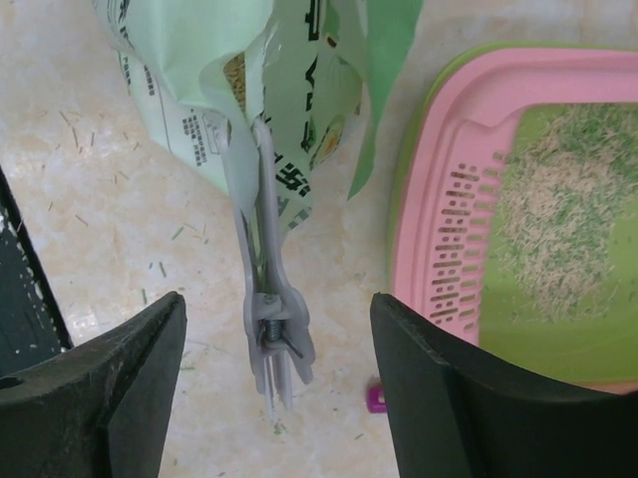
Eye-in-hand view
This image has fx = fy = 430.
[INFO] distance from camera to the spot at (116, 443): 83 millimetres
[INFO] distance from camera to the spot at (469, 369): 82 millimetres
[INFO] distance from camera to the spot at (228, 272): 385 millimetres
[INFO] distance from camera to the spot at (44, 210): 338 millimetres
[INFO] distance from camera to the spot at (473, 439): 73 millimetres
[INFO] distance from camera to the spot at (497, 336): 454 millimetres
